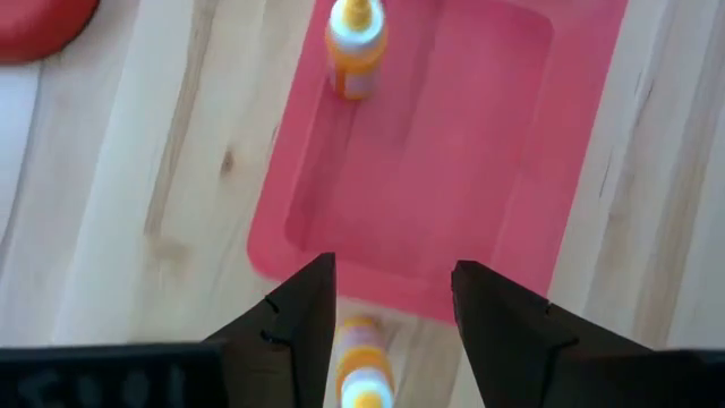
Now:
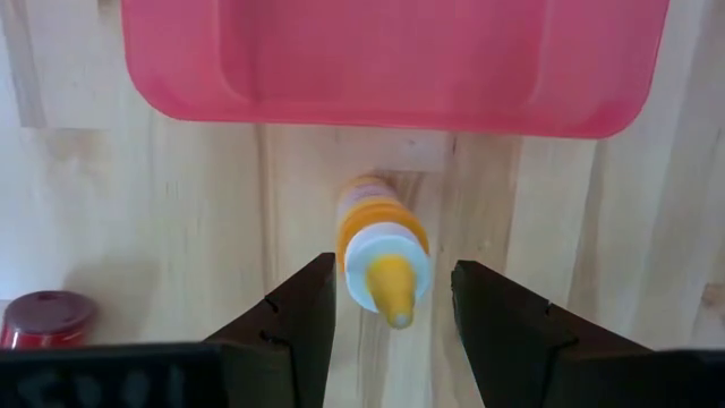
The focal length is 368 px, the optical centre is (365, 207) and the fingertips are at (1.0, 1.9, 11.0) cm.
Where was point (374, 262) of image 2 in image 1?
[359, 397]
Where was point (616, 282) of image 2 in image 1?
out of view
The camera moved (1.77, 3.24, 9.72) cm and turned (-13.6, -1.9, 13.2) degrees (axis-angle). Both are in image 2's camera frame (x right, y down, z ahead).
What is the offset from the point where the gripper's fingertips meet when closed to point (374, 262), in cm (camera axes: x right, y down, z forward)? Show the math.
Match in image 1: (359, 397)
Lens distortion: small
Corrected for the turn = (359, 397) rotated by (13.6, 1.9, -13.2) degrees = (402, 293)
Shift in y = 293 - 262 = 31 px
Pixels from centre = 293 - 207 = 86 px
Depth = (focal length * move down - pixels from centre * move ahead) / shift = (368 * 3.24 - 86 * 9.72) / 31 = (1192.32 - 835.92) / 31 = 356.4 / 31 = 11.5 cm
Right of the camera = (x - centre x) * depth / focal length = (374 - 365) * 11.5 / 368 = 0.3 cm
Down from the camera = (y - centre y) * depth / focal length = (262 - 207) * 11.5 / 368 = 1.7 cm
Offset = (right, down, depth) - fingertips = (0.3, 1.7, 11.5) - (1.0, 1.9, 11.0) = (-0.7, -0.2, 0.5) cm
If I closed now, would that point be between the fingertips? yes
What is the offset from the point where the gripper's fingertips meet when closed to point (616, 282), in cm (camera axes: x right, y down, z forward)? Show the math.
Match in image 1: out of view, so can't triangulate
Depth ~ 22.9 cm
Right of the camera ~ 15.8 cm
Down from the camera ~ 4.7 cm
Offset = (right, down, depth) - fingertips = (15.8, 4.7, 22.9) - (1.0, 1.9, 11.0) = (14.8, 2.8, 11.9) cm
If I closed now, would that point be between the fingertips? no
